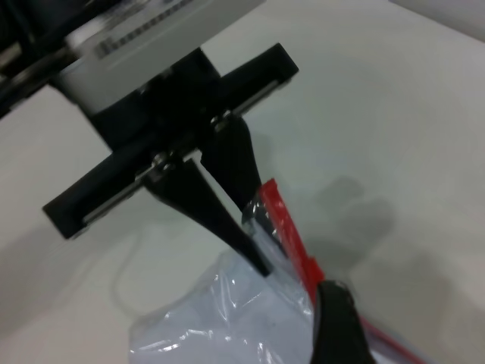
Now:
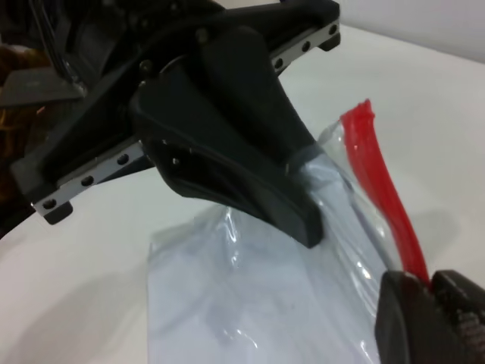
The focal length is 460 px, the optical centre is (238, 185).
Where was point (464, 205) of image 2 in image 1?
[407, 178]
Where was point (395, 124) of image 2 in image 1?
[351, 97]
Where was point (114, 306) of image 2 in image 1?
[83, 257]
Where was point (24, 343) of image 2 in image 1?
out of view
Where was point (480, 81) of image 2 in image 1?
[429, 61]
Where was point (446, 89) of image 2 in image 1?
[399, 66]
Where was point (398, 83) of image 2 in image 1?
[356, 56]
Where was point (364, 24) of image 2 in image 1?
out of view
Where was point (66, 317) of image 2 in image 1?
[34, 266]
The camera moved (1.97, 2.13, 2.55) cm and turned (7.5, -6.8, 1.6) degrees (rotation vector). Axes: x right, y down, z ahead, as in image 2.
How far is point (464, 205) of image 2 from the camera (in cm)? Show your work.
Match in image 1: (407, 178)
Lens distortion: small
Without the rotation = (407, 178) rotated by (-7.5, 6.8, -1.6) degrees = (474, 234)
Parallax in y = 234 - 205 = 29 px
Pixels from centre = 234 - 185 = 49 px
Depth = (focal length * move down - pixels from centre * move ahead) / parallax = (460 * 2.13 - 49 * 2.55) / 29 = (979.8 - 124.95) / 29 = 854.85 / 29 = 29.5 cm
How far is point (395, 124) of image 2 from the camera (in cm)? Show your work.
Match in image 1: (351, 97)
Lens distortion: small
Without the rotation = (351, 97) rotated by (-7.5, 6.8, -1.6) degrees = (407, 152)
Parallax in y = 152 - 124 = 28 px
Pixels from centre = 152 - 185 = -33 px
Depth = (focal length * move down - pixels from centre * move ahead) / parallax = (460 * 2.13 - (-33) * 2.55) / 28 = (979.8 - (-84.15)) / 28 = 1063.95 / 28 = 38.0 cm
